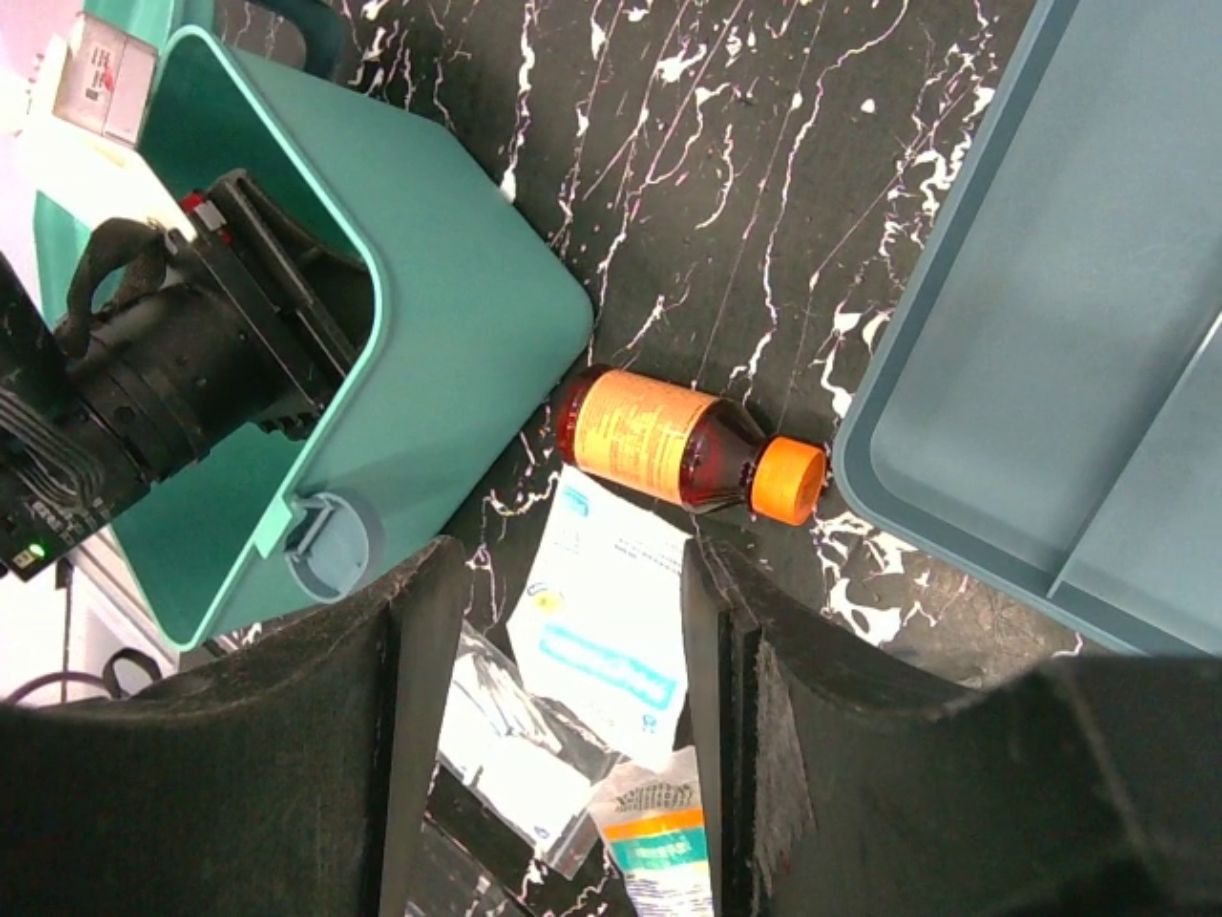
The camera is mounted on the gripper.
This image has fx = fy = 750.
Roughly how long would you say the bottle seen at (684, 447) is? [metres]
0.101 metres
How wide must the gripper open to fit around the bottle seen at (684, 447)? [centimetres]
4.1 centimetres
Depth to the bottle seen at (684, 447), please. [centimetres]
26.6 centimetres
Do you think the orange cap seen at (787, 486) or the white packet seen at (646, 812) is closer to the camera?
The orange cap
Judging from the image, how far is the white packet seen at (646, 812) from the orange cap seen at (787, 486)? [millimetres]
167 millimetres
